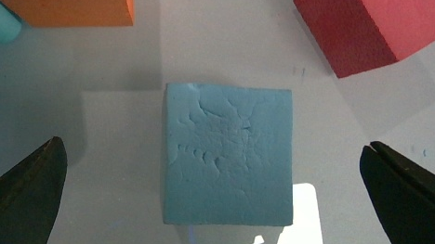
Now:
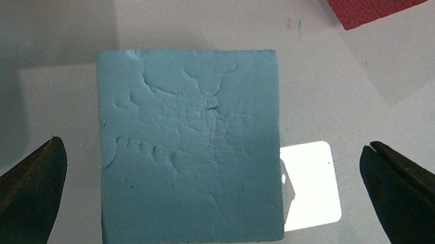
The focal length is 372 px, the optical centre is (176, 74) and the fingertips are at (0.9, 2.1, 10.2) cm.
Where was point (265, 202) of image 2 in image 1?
[280, 198]
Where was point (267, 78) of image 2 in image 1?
[284, 109]
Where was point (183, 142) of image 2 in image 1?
[224, 151]
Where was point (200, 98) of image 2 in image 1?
[237, 120]
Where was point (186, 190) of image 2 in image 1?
[225, 185]
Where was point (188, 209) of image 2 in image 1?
[226, 199]
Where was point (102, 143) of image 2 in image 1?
[168, 148]
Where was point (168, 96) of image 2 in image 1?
[215, 118]
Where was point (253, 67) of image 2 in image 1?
[275, 101]
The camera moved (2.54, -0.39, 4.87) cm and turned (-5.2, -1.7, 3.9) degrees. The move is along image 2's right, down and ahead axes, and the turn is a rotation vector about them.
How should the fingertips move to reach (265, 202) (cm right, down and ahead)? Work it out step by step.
Match in image 1: (280, 198)
Lens distortion: small
Corrected for the turn = (280, 198) rotated by (5.2, 1.7, -3.9) degrees = (296, 155)
Disparity in y = 155 - 202 = -47 px
Pixels from centre = 155 - 74 = 81 px
Depth = (focal length · move down - pixels from centre · move ahead) / disparity = (372 · (-0.39) - 81 · 4.87) / (-47) = (-145.08 - 394.47) / (-47) = -539.55 / (-47) = 11.5 cm
Right of the camera = (x - centre x) · depth / focal length = (265 - 176) · 11.5 / 372 = 2.8 cm
Down from the camera = (y - centre y) · depth / focal length = (202 - 74) · 11.5 / 372 = 4.0 cm
Offset = (right, down, depth) - fingertips = (2.8, 4.0, 11.5) - (0.9, 2.1, 10.2) = (1.9, 1.9, 1.3) cm
Would the fingertips close on that exact spot? no
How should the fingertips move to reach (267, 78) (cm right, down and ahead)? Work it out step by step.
Match in image 1: (284, 109)
Lens distortion: small
Corrected for the turn = (284, 109) rotated by (5.2, 1.7, -3.9) degrees = (297, 67)
Disparity in x = 297 - 267 = 30 px
Pixels from centre = 297 - 176 = 121 px
Depth = (focal length · move right - pixels from centre · move ahead) / disparity = (372 · 2.54 - 121 · 4.87) / 30 = (944.88 - 589.27) / 30 = 355.61 / 30 = 11.9 cm
Right of the camera = (x - centre x) · depth / focal length = (267 - 176) · 11.9 / 372 = 2.9 cm
Down from the camera = (y - centre y) · depth / focal length = (78 - 74) · 11.9 / 372 = 0.1 cm
Offset = (right, down, depth) - fingertips = (2.9, 0.1, 11.9) - (0.9, 2.1, 10.2) = (2.0, -2.0, 1.7) cm
Would the fingertips close on that exact spot? no
